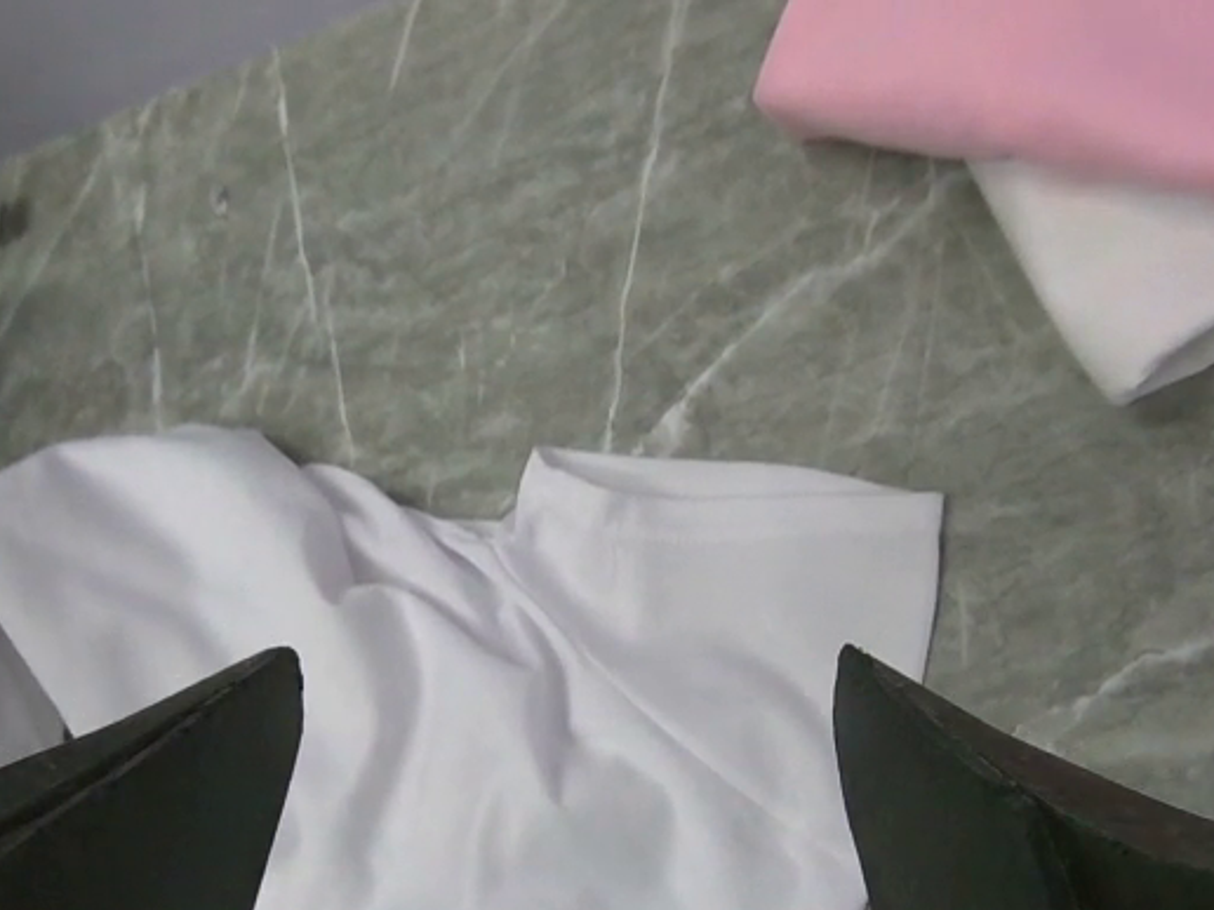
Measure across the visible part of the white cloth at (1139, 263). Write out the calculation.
Real size ≈ 6.1 cm
Endpoints: (1112, 400), (1154, 190)
Size in pixels = sqrt((1154 - 1112)^2 + (400 - 190)^2) = 214 px
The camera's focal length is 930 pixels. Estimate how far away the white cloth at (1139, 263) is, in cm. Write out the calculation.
Depth = focal length * real size / size in pixels = 930 * 6.1 / 214 = 26.5 cm
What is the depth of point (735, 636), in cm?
34.0
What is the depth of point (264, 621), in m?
0.383
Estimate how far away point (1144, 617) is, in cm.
29.5
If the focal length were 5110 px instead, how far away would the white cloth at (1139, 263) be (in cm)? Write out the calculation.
Depth = focal length * real size / size in pixels = 5110 * 6.1 / 214 = 145.7 cm
